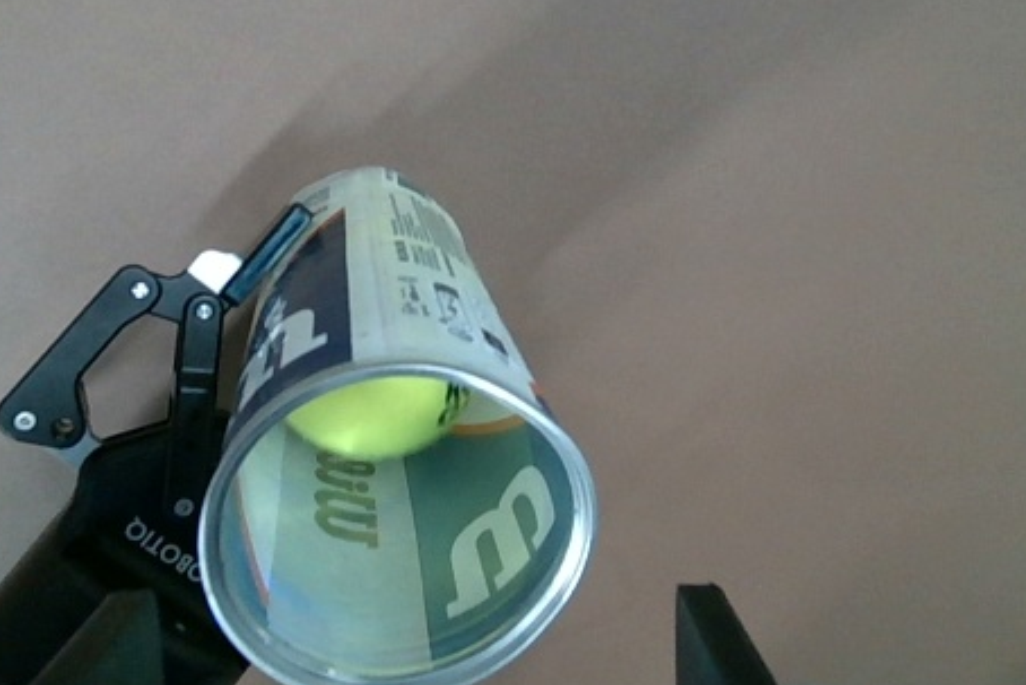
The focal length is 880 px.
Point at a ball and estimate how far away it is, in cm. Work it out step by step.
Location: (398, 414)
Edges: (296, 433), (465, 403)
Size in pixels = sqrt((465 - 296)**2 + (433 - 403)**2) = 172 px
Physical size ~ 4.9 cm
Depth = focal length * physical size / size in pixels = 880 * 4.9 / 172 = 25.1 cm
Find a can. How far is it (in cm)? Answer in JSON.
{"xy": [398, 512], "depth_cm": 23.4}
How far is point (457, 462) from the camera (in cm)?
24.0
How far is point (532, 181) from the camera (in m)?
0.364
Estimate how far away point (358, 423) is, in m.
0.248
